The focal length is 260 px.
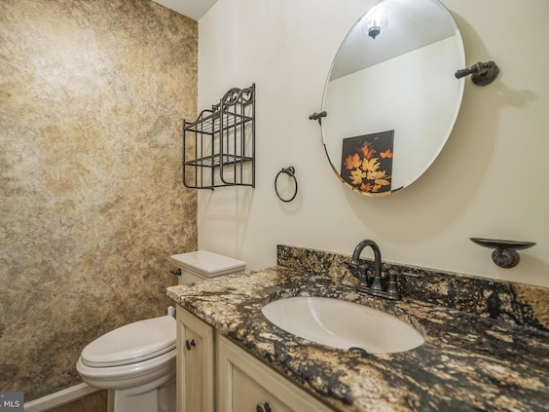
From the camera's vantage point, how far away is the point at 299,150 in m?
1.26

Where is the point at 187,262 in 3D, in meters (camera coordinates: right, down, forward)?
(-0.52, 0.34, 1.53)

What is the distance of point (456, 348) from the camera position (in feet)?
1.85

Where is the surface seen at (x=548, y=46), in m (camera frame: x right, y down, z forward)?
(0.70, -0.41, 0.67)

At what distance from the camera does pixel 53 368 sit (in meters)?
1.46

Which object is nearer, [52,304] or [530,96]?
[530,96]

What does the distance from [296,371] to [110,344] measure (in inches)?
48.8

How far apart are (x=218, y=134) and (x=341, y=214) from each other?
43.9 inches

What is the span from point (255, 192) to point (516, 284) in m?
1.14

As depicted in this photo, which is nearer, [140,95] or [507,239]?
[507,239]

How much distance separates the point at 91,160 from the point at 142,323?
1052 mm

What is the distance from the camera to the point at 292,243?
50.7 inches

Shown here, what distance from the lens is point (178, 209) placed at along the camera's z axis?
6.39ft

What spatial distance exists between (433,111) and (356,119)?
0.27m

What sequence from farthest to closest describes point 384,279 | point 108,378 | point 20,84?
point 20,84 > point 108,378 > point 384,279

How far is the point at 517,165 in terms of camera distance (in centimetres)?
71

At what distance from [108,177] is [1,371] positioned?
3.83 ft

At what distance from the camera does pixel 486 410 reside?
0.39 metres

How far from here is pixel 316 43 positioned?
3.84ft

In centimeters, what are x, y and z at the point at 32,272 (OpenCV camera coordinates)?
(-136, 37, 140)

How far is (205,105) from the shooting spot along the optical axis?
6.39 feet

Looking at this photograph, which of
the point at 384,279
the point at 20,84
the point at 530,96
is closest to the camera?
the point at 530,96

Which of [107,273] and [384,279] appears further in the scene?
[107,273]
